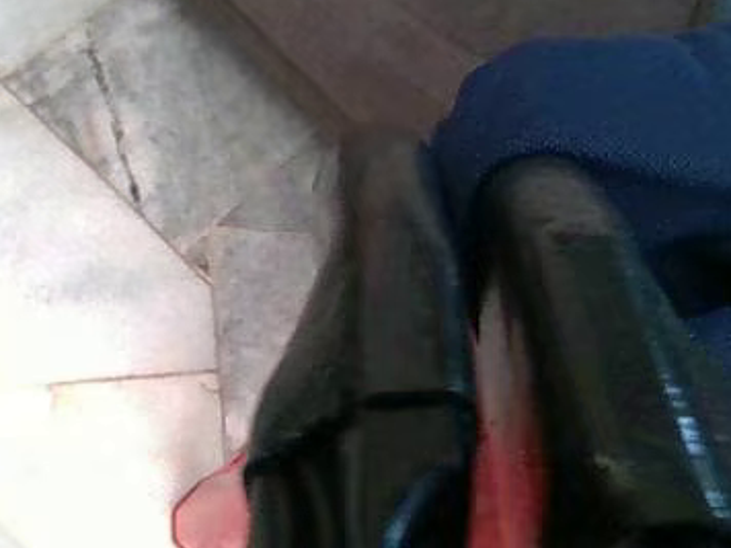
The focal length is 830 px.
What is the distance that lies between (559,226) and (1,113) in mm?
941

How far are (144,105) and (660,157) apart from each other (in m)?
0.907

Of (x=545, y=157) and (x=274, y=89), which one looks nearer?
(x=545, y=157)

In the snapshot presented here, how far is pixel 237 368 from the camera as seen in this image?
0.860 meters

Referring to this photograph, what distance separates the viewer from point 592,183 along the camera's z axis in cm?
8.6

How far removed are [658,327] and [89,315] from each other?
33.15 inches

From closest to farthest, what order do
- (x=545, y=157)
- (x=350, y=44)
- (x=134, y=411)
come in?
(x=545, y=157), (x=350, y=44), (x=134, y=411)

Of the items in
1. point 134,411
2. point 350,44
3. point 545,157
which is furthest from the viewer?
point 134,411

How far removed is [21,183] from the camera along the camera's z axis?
2.883ft

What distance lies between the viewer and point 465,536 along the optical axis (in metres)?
0.070

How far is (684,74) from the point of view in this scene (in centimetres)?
10.3

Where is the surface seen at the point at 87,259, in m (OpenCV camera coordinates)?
(-0.291, -0.015, 0.866)

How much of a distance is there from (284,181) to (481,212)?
86.7 cm

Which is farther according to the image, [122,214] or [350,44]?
[122,214]

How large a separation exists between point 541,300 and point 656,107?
4.1 centimetres

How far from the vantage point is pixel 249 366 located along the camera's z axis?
86.3cm

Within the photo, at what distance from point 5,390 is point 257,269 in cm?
27.8

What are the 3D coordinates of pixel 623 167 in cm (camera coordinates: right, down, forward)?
(2.7, -1.1, 8.9)

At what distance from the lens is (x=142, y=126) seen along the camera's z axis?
92.7 centimetres

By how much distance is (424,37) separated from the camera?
0.624 metres

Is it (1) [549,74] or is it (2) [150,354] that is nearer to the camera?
(1) [549,74]

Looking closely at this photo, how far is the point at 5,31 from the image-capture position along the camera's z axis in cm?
93.0

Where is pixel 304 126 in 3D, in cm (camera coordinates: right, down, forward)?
(-7.0, -17.2, 96.7)
